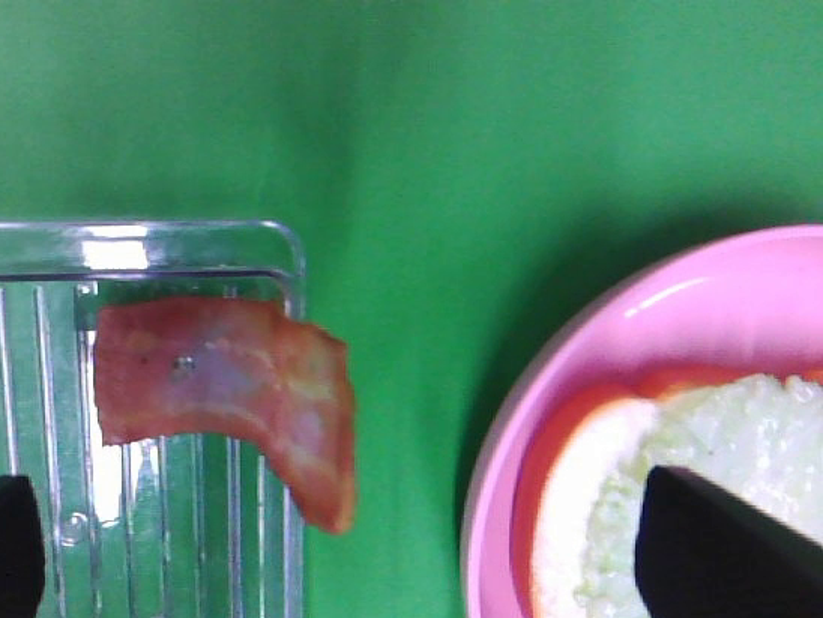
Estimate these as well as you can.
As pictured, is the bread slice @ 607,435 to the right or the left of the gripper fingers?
Right.

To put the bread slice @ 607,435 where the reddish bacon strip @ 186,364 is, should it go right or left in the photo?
Left.

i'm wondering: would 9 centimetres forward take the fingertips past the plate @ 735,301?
No.

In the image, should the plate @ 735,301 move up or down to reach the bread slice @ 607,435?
Down.

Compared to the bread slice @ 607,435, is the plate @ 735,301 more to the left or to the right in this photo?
Right.

